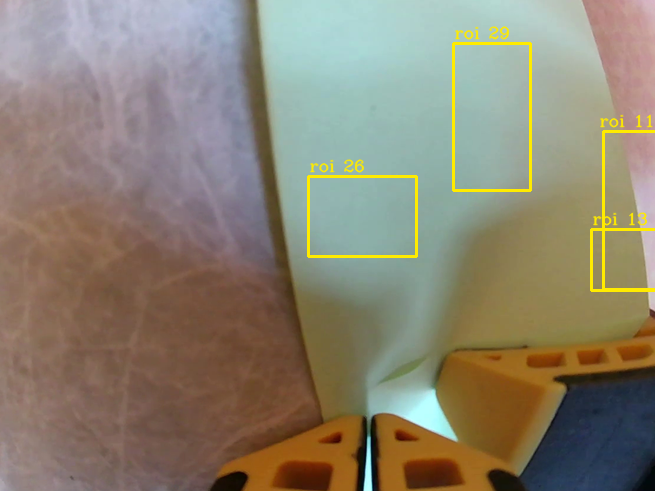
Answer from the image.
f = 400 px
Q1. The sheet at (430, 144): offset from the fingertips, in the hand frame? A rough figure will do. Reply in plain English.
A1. Along the gripper's own axes, the sheet at (430, 144) is offset from the fingertips by 22 millimetres right, 60 millimetres up and 20 millimetres forward.

